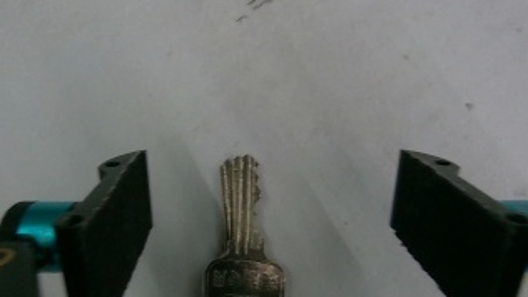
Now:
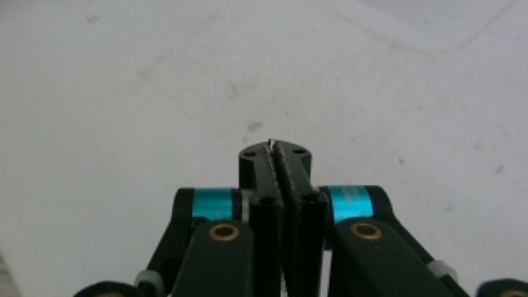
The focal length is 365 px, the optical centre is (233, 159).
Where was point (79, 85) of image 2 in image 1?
out of view
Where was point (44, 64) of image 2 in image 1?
out of view
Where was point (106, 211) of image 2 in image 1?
[4, 87]
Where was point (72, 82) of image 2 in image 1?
out of view
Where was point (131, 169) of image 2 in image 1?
[53, 28]
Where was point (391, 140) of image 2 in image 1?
[463, 71]
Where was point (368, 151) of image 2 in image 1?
[425, 79]
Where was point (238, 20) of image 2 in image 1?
out of view
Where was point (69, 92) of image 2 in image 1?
out of view
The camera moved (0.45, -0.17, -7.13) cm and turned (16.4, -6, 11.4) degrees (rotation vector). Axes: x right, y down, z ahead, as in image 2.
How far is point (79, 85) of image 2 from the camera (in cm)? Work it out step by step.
Match in image 1: out of view, so can't triangulate
Depth ≈ 27.3 cm
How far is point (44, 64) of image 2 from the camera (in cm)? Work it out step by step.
Match in image 1: out of view, so can't triangulate
Depth ≈ 29.5 cm
